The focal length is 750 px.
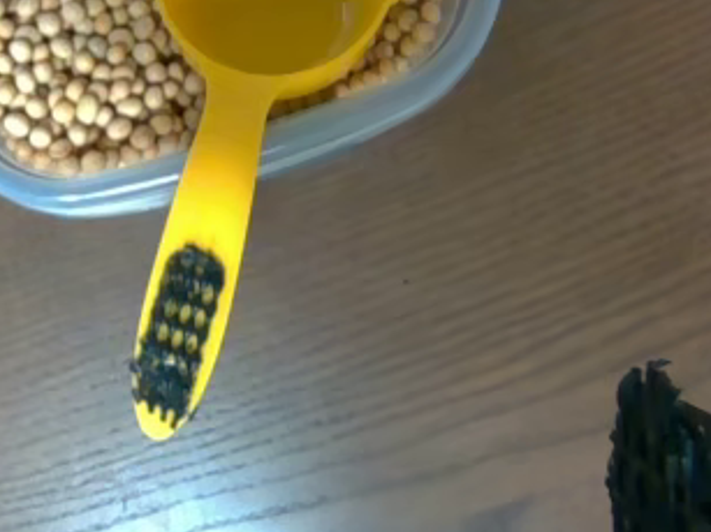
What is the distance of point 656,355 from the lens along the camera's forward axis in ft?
0.952

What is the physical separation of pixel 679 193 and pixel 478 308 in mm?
81

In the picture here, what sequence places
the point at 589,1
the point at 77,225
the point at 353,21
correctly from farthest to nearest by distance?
the point at 589,1, the point at 77,225, the point at 353,21

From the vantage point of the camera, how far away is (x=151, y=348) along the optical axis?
183 millimetres

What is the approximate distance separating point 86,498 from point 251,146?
0.155m

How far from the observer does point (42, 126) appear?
0.653ft

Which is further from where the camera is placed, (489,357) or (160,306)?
(489,357)

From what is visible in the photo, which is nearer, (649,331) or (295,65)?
(295,65)

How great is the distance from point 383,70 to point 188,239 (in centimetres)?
7.9

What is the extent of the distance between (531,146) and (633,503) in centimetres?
20.2

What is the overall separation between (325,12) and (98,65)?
6.7cm

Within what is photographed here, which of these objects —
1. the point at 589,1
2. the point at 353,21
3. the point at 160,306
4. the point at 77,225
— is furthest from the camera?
the point at 589,1

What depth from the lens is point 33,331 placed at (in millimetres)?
258

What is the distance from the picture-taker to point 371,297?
0.275 m

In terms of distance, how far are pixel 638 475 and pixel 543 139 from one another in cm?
20.3

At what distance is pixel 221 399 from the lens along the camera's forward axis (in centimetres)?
27.0

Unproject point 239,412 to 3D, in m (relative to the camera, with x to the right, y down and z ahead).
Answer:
(-0.042, 0.053, 0.271)

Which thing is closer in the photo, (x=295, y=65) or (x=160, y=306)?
(x=160, y=306)

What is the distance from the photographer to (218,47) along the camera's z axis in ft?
0.662

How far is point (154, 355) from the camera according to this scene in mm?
183

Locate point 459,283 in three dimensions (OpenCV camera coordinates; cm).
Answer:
(3.5, 0.6, 27.9)

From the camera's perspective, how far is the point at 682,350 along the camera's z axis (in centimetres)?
29.1

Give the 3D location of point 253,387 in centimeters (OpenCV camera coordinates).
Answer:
(-3.7, 4.3, 27.1)
